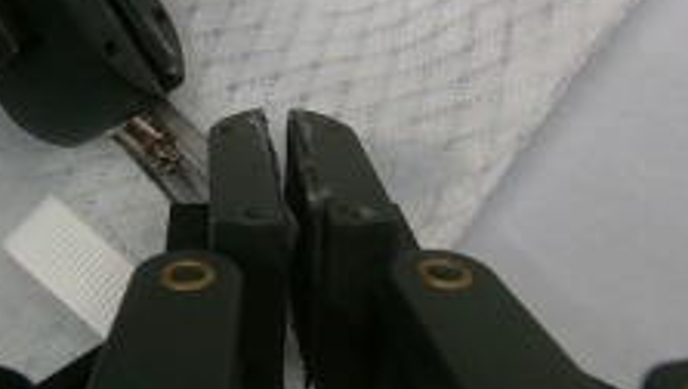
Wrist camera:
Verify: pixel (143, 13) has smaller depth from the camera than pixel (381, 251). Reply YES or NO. NO
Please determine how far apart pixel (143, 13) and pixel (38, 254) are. Roughly 44mm
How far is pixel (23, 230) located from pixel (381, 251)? Roughly 63mm
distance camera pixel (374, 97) Roughly 123mm
